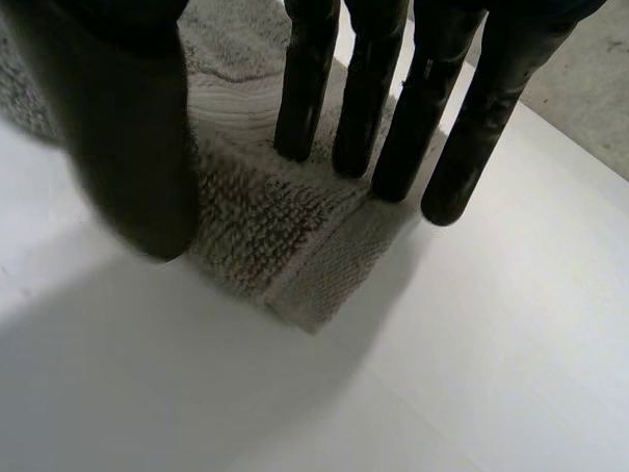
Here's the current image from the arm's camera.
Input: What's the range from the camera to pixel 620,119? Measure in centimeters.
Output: Depth: 50.9 centimetres.
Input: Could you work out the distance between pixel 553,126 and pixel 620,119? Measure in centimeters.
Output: It's about 7.2 centimetres.
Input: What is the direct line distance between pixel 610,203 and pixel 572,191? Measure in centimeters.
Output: 6.4 centimetres or so.
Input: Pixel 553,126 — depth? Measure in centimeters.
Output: I'd say 54.7 centimetres.
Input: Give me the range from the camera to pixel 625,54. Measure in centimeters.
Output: About 48.1 centimetres from the camera.
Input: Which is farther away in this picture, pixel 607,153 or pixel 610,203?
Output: Pixel 607,153 is further away.
